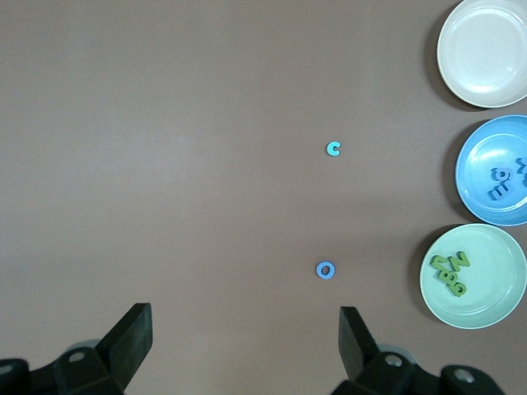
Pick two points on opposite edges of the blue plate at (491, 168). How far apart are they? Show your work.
True size: about 18.3 cm
Edge pixels: (491, 120), (491, 223)
Size in pixels = 223 - 120 = 103 px
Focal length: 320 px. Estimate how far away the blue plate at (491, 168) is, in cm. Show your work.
Depth = focal length * true size / size in pixels = 320 * 18.3 / 103 = 56.9 cm
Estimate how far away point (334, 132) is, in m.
0.578
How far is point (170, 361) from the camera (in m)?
0.614
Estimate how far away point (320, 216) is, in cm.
59.1
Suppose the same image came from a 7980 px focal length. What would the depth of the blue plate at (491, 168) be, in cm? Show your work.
Depth = focal length * true size / size in pixels = 7980 * 18.3 / 103 = 1417.8 cm
